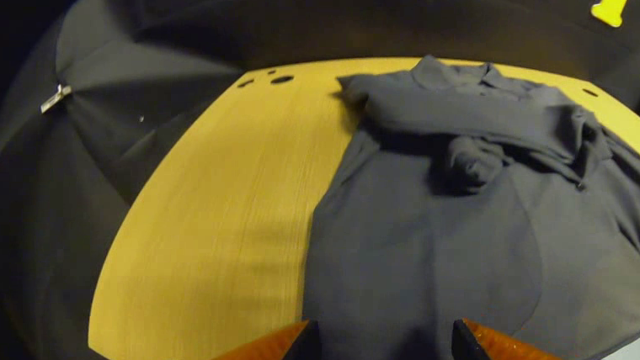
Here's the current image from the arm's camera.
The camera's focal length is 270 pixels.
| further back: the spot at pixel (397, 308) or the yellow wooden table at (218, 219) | yellow wooden table at (218, 219) |
